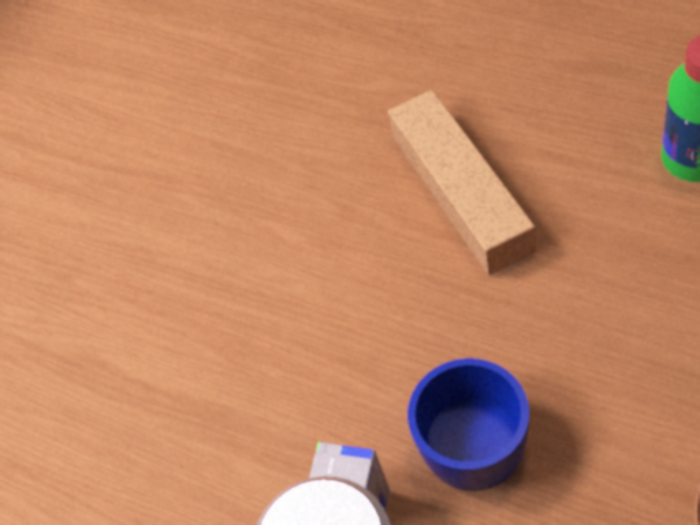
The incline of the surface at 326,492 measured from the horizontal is 0°.
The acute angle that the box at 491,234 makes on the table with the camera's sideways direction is 65°.
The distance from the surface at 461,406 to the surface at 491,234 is 11.3 centimetres.
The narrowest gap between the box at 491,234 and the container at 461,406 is 8.4 centimetres.
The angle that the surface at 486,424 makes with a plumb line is 90°.
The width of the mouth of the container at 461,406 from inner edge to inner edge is 5.9 centimetres.
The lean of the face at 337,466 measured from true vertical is 90°.
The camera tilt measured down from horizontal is 55°.
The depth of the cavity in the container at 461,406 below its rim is 3.8 centimetres.
